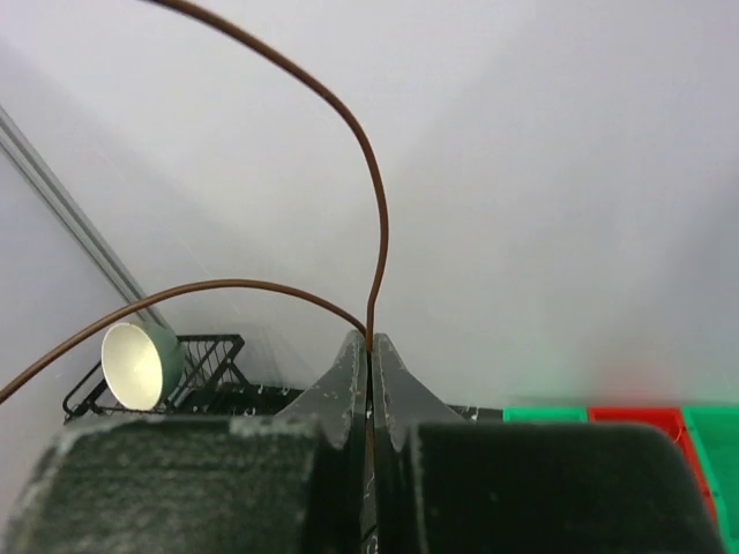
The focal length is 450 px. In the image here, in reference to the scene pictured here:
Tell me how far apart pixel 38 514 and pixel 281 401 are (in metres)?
0.94

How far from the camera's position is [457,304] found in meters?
0.66

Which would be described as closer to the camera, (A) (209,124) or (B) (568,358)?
(A) (209,124)

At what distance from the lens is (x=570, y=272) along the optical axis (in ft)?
1.84

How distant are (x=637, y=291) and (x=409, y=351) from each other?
0.36m

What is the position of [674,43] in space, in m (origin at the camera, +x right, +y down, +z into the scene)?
(0.257, -0.204, 0.382)

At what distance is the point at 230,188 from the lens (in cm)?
64.6

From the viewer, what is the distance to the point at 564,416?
0.68m

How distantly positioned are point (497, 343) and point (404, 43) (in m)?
0.44

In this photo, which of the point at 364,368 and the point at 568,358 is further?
the point at 568,358

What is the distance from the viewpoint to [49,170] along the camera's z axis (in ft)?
2.44

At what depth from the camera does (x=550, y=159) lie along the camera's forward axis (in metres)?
0.48

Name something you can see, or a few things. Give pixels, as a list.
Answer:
- thin brown cable [380,208]

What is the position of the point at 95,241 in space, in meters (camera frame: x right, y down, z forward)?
(-0.508, -0.073, 0.816)

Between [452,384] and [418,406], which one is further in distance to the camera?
[452,384]

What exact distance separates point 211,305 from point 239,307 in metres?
0.07

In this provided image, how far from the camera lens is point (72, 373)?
2.609 ft

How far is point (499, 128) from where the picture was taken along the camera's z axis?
0.47 metres
